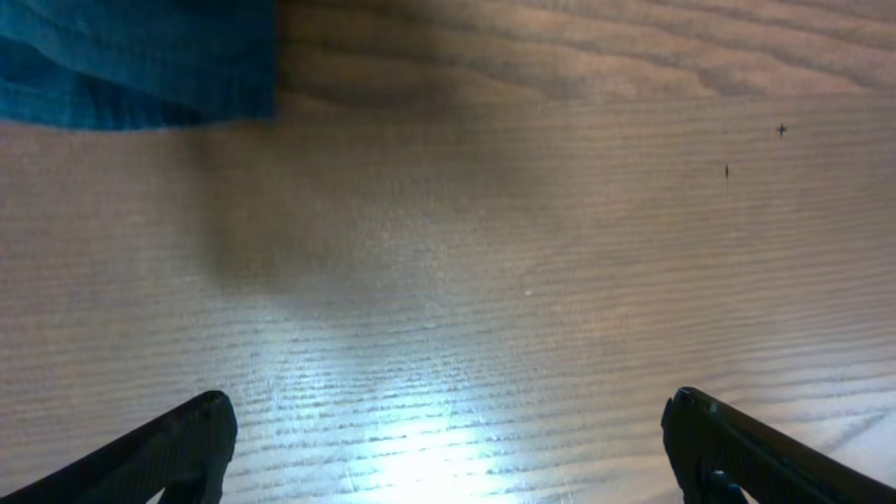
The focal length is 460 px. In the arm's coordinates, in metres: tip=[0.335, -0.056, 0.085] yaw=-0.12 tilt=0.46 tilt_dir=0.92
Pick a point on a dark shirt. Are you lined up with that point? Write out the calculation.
Dark shirt: pixel (140, 56)
Where the gripper would land: (391, 319)
Error right in the picture ≈ -0.080 m
Error up in the picture ≈ 0.090 m
Picture right, in the arm's axes = (cos(yaw), sin(yaw)) = (cos(-0.12), sin(-0.12)) = (0.993, -0.120)
Picture up, in the arm's axes = (-sin(yaw), cos(yaw)) = (0.120, 0.993)
Move = error right * picture right + error up * picture up = -0.080 * (0.993, -0.120) + 0.090 * (0.120, 0.993) = (-0.069, 0.099) m
Target = tip + move = (0.335, -0.056) + (-0.069, 0.099) = (0.266, 0.043) m
Length of the move = sqrt((-0.069)^2 + 0.099^2) = 0.121 m
Lined up (within 0.02 m)? 0.121 >= 0.02, so no
